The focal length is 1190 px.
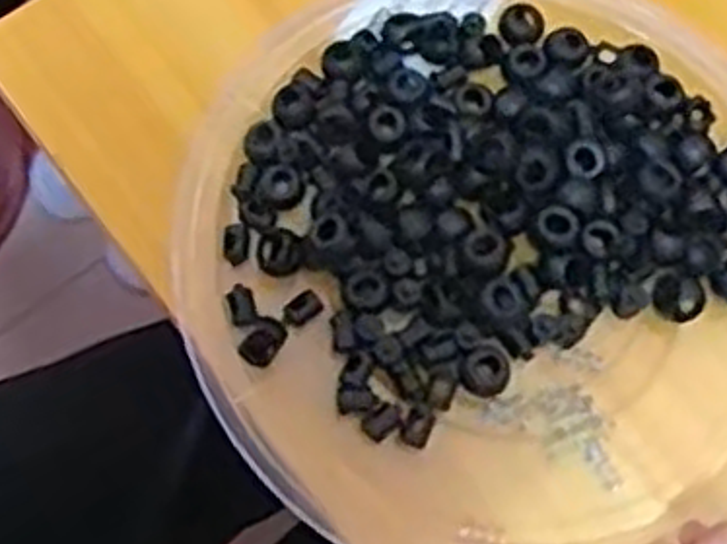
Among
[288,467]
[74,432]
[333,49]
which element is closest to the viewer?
[288,467]

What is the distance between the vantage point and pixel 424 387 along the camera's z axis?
0.429 m

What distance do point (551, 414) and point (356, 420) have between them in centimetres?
6.9

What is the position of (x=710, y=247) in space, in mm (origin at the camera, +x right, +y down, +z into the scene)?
(125, -10, 451)

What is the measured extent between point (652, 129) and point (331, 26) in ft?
0.422

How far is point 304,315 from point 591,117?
0.134m

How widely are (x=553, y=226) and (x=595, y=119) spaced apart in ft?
0.168

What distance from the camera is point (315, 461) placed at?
41.9cm

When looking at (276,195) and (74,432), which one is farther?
(74,432)

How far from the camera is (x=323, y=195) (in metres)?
0.441

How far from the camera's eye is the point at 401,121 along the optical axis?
452 mm

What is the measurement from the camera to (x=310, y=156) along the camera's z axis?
0.445 m

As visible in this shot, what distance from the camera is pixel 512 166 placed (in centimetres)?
43.9

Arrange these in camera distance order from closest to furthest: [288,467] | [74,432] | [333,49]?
1. [288,467]
2. [333,49]
3. [74,432]

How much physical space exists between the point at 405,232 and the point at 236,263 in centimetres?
6.3

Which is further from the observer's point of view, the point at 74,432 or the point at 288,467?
the point at 74,432

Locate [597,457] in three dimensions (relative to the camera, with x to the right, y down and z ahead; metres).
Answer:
(0.080, 0.063, 0.434)

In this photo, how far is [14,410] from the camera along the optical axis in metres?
0.550

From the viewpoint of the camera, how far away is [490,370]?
0.431 metres

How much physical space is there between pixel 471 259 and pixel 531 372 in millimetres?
45

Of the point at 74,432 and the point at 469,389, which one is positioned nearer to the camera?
the point at 469,389

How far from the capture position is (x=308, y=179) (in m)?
0.442

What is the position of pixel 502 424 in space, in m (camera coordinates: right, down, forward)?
(0.047, 0.052, 0.431)
